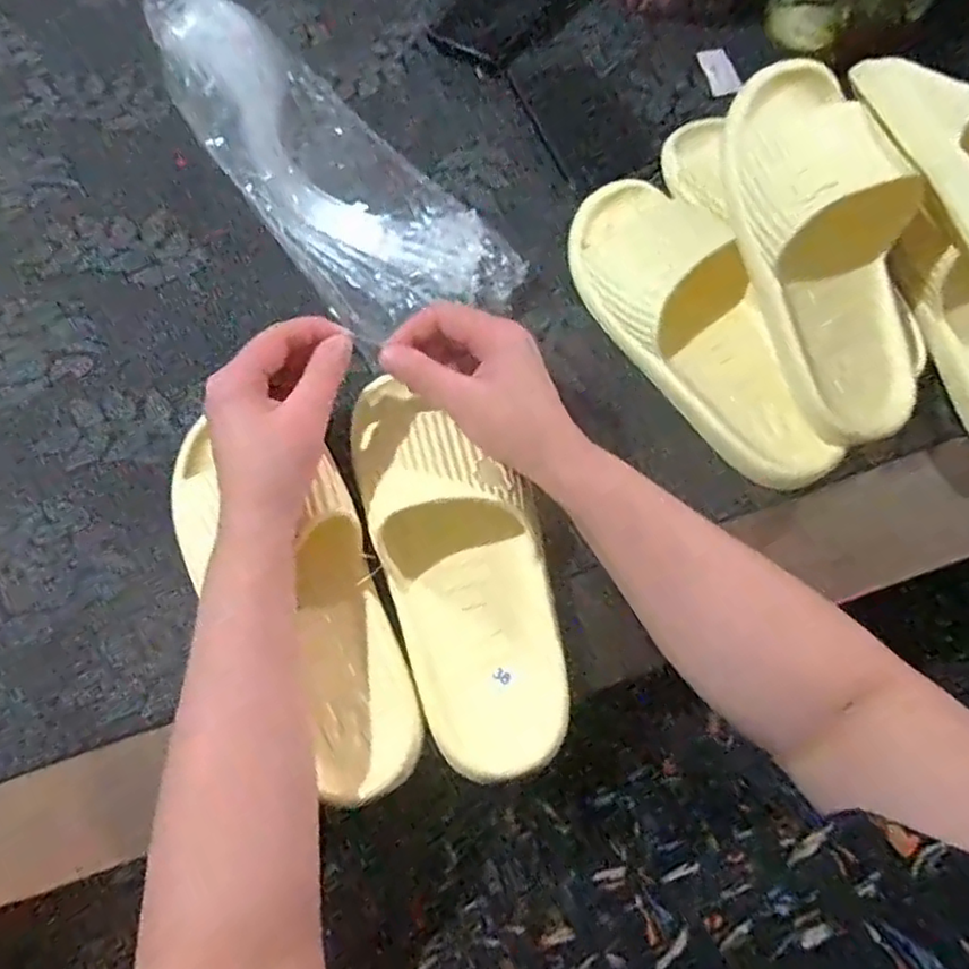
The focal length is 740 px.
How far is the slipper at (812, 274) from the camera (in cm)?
46.1
